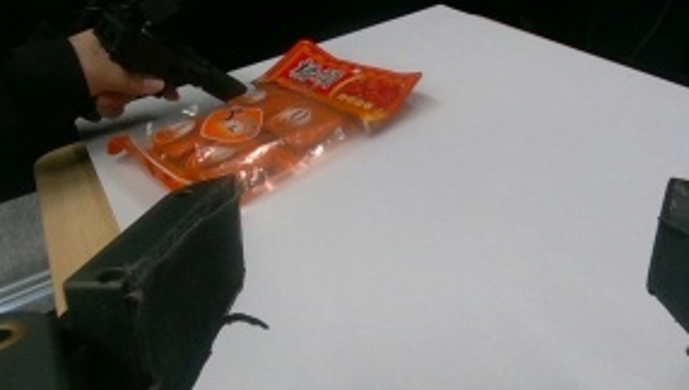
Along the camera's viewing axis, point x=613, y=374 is 26 cm out.
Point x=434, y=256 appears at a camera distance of 35 cm.
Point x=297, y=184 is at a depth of 43 cm.
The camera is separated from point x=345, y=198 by 41 cm.
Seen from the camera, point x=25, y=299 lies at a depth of 129 cm.
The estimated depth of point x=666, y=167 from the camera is 38 cm.
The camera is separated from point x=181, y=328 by 8 cm.
